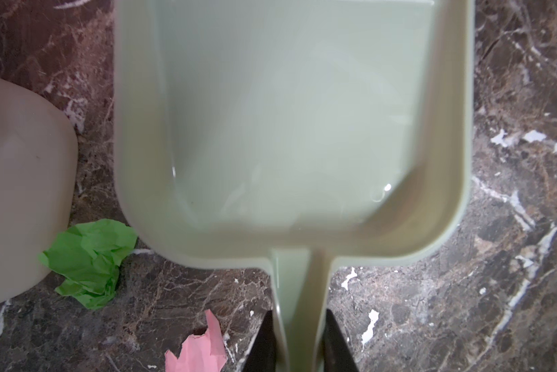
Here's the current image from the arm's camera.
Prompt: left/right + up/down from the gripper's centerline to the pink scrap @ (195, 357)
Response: Left: 3.7 inches; down: 5.4 inches

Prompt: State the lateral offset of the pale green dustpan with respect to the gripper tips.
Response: Left: 0.1 inches

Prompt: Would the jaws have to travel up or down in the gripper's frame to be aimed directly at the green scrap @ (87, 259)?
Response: Down

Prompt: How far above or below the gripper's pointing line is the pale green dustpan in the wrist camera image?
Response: Up: 2.8 inches

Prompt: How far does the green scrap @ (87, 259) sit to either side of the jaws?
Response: Left: 7.4 inches

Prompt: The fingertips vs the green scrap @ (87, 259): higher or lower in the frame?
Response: Lower

